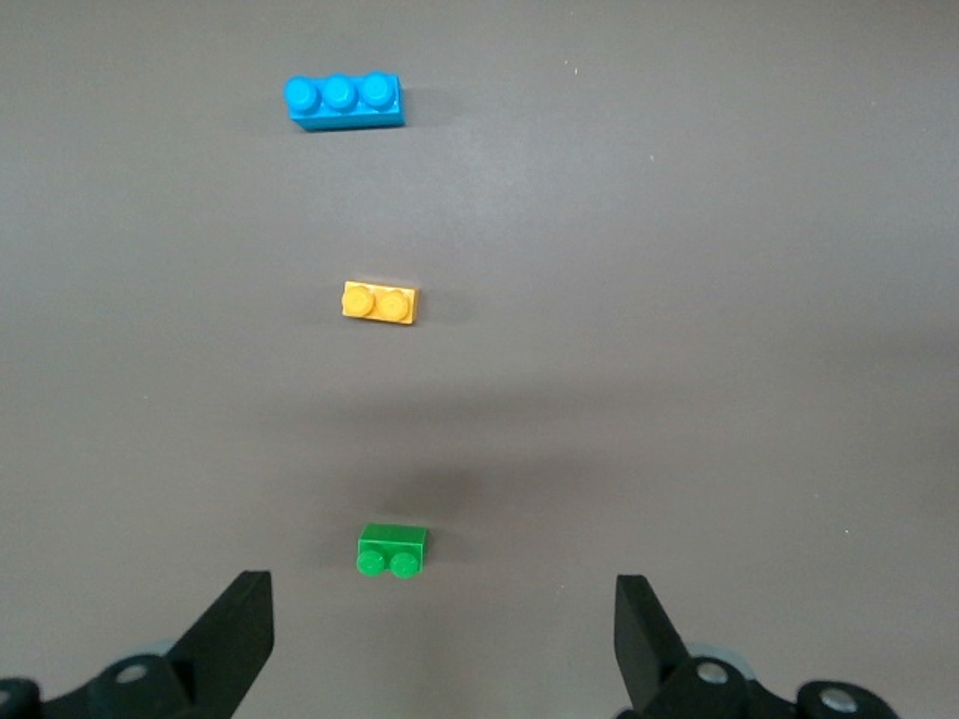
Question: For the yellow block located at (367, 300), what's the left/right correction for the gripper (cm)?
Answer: left 9.4 cm

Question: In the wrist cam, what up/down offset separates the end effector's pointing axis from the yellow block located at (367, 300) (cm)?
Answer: up 8.9 cm

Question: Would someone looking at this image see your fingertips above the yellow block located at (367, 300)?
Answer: no

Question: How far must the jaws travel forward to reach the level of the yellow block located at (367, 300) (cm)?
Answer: about 36.3 cm

